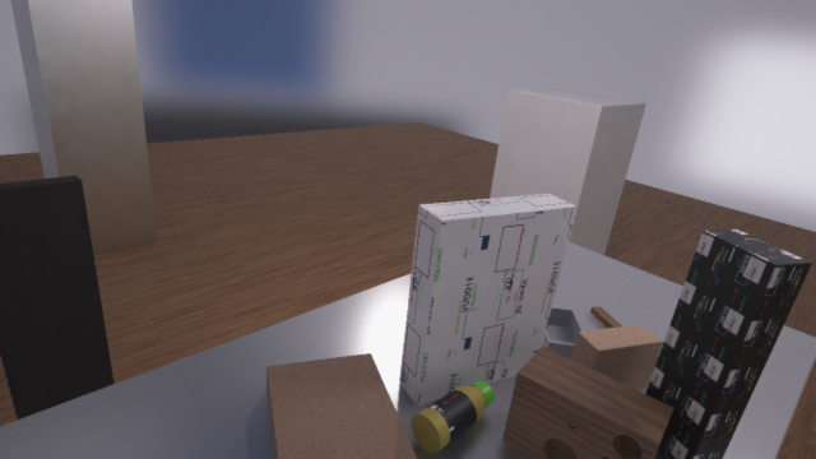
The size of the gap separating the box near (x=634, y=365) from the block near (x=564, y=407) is 0.070m.
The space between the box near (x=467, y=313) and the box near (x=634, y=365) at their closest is 0.038m.
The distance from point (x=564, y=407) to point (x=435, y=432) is 0.131m.
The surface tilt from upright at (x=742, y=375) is 0 deg.
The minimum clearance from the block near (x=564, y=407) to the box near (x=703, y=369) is 0.037m.
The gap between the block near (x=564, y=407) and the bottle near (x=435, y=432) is 0.027m.
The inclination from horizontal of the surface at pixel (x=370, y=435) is 0 deg.
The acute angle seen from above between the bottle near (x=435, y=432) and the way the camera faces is 43 deg.
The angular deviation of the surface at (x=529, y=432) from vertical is 0 deg.
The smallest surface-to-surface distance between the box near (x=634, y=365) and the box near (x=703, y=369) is 0.054m.
